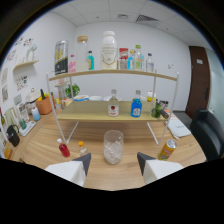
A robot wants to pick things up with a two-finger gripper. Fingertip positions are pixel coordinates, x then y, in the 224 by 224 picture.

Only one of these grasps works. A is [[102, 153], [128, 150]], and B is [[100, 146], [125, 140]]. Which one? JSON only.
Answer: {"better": "B", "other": "slips"}

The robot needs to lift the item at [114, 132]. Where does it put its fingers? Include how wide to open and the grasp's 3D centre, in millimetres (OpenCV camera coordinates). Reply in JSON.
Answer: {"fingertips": [[101, 142], [126, 142]], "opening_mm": 84, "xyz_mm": [5, 100, 280]}

